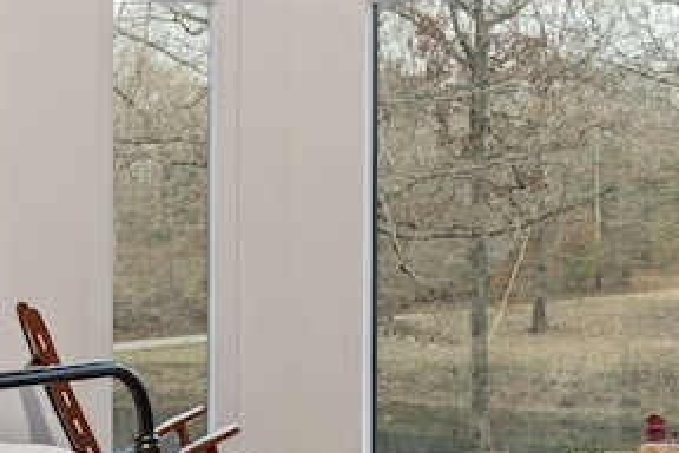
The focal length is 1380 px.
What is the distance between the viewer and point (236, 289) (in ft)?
17.0

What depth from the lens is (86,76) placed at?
5086mm

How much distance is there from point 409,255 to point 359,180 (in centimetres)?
34

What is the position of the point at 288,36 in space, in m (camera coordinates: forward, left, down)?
(5.32, 0.19, -0.73)

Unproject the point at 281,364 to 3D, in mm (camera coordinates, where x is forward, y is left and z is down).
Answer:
(5268, 219, 525)

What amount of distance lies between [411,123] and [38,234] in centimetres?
142

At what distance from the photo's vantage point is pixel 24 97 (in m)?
5.01

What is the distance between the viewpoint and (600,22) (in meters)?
4.88

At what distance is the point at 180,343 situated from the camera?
522 centimetres

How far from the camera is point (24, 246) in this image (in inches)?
197

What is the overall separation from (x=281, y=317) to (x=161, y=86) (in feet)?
3.22

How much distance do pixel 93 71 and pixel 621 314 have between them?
2.10 metres

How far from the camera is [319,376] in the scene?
5.23m

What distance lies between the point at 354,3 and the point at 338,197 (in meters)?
0.73

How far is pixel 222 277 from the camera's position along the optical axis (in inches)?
204

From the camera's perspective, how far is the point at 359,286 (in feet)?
16.9

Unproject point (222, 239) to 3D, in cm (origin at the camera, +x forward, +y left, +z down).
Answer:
(519, 44, 5)

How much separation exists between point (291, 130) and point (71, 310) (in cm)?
106
